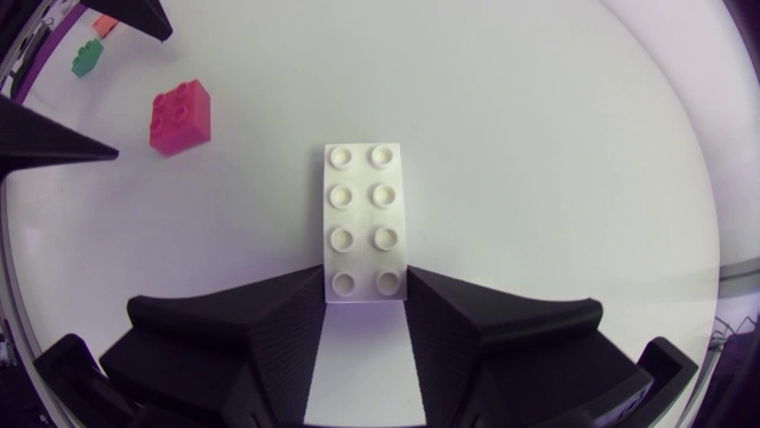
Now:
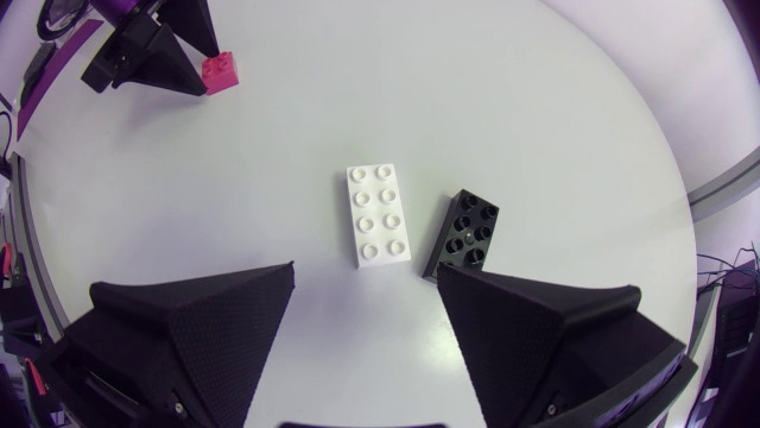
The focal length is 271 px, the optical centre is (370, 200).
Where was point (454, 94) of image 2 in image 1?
[552, 192]
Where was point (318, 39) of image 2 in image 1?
[343, 58]
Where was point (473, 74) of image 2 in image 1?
[575, 148]
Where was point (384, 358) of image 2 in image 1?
out of view
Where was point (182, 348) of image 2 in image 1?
on the gripper
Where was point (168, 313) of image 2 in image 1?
on the gripper
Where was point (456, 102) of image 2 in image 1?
[554, 209]
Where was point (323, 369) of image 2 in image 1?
out of view
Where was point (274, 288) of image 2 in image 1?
on the gripper
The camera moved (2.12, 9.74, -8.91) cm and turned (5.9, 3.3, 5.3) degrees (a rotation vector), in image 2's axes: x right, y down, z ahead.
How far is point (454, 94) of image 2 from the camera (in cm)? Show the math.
In image 1: (552, 192)
Lens distortion: too large to triangulate
Estimated depth: about 22.8 cm
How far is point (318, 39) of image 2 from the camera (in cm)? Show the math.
In image 1: (343, 58)
Lens distortion: too large to triangulate
Estimated depth: about 23.8 cm
